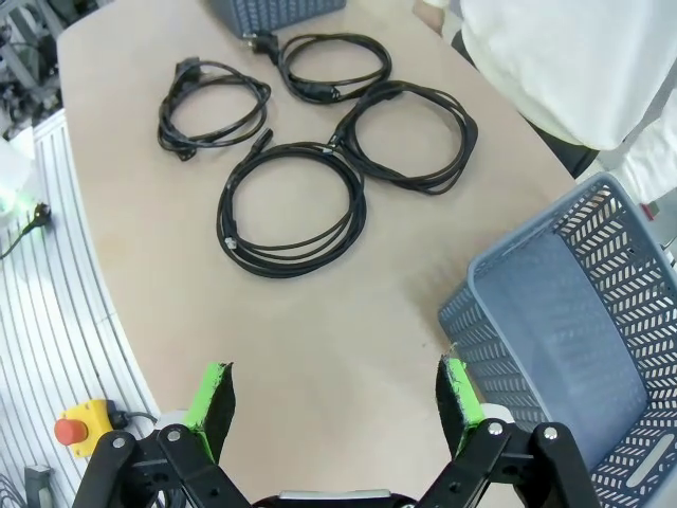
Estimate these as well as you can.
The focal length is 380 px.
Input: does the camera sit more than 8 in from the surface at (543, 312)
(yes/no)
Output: Yes.
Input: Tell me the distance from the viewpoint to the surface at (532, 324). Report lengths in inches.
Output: It's roughly 15 in from the lens.
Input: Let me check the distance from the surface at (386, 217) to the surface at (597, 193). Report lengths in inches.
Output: Close to 9 in.
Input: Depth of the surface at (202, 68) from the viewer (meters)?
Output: Close to 0.50 m.
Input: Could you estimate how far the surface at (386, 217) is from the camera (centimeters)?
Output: I'd say 43 cm.
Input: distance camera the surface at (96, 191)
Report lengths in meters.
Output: About 0.43 m from the camera.
